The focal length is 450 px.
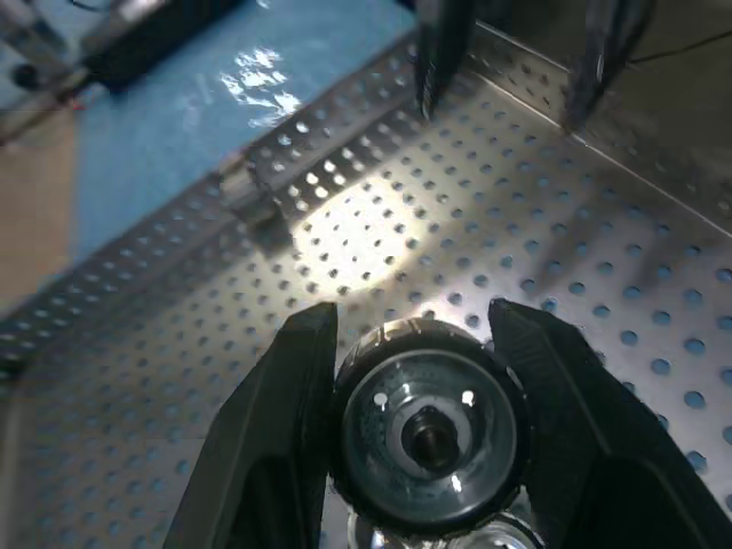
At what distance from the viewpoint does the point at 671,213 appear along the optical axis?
19.1 centimetres

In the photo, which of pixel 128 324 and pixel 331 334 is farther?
pixel 128 324

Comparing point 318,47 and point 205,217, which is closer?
point 205,217

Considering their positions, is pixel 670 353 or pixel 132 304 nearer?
pixel 670 353

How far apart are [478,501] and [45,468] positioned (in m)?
0.286

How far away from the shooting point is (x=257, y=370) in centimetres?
7.3

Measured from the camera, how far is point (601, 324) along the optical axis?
0.595 feet

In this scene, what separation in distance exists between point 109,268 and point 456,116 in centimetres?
26.1

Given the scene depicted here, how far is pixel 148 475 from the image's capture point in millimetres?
229

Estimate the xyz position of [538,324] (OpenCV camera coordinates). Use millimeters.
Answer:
(31, 8, 80)

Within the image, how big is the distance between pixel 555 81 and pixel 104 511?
1.056 ft

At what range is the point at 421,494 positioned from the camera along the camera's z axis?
7.8 cm

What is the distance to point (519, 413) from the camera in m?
0.079

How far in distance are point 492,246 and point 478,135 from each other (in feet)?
0.248

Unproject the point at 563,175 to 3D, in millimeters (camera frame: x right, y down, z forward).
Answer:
(97, -51, 221)

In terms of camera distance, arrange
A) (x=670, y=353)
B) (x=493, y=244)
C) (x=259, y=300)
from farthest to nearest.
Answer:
(x=259, y=300) > (x=493, y=244) > (x=670, y=353)

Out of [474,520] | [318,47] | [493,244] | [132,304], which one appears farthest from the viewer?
[318,47]

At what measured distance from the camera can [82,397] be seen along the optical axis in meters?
0.277

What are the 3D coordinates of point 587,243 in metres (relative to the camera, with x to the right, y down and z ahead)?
(0.099, -0.016, 0.200)

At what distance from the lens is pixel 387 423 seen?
80mm

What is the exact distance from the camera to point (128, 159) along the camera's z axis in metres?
0.411

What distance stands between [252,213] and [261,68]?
0.180 m

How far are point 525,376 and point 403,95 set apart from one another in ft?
0.831
